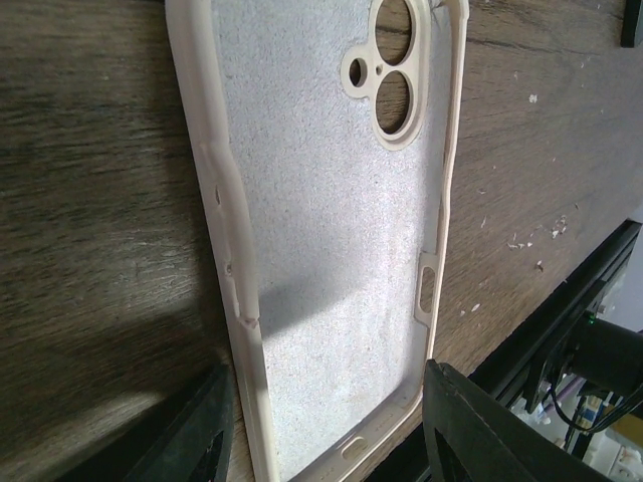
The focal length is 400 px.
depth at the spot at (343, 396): 0.133 m
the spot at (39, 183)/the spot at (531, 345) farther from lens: the spot at (531, 345)
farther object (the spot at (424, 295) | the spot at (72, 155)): the spot at (424, 295)
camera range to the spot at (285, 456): 0.122 m
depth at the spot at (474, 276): 0.193 m
